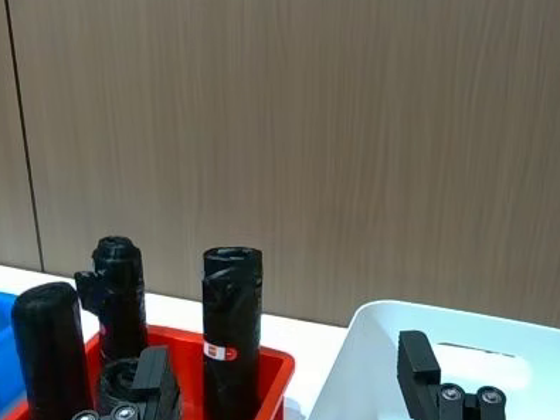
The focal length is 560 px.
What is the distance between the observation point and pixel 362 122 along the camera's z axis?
1.820 ft

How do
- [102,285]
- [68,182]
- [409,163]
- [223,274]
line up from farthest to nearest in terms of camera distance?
[68,182] > [409,163] > [102,285] > [223,274]

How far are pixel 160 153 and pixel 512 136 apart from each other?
37.1 cm

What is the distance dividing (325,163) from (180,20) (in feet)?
0.699

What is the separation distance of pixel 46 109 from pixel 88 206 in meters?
0.127

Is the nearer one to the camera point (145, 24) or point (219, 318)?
point (219, 318)

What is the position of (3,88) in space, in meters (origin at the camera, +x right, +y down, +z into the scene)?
(-0.337, -0.148, 0.667)

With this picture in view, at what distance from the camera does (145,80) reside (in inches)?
23.97

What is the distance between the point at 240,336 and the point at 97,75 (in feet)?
1.192

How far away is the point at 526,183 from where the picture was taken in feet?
1.735

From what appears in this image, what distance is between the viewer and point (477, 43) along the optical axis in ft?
1.631

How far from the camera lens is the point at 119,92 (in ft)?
2.045

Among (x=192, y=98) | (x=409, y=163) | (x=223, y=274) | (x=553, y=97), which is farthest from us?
(x=192, y=98)

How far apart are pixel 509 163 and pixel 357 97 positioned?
0.514 ft

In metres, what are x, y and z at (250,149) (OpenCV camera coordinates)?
(-0.032, -0.065, 0.601)

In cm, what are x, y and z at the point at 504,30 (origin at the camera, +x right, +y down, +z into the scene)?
(19.8, -15.9, 48.7)

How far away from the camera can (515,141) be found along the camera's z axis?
0.518 m

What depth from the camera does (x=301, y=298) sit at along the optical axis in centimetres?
64.8

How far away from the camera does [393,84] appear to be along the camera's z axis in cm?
53.3

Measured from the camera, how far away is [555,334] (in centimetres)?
42.8

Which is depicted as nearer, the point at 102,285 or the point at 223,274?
the point at 223,274

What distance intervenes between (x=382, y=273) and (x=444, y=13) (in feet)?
0.891

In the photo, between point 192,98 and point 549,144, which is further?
point 192,98
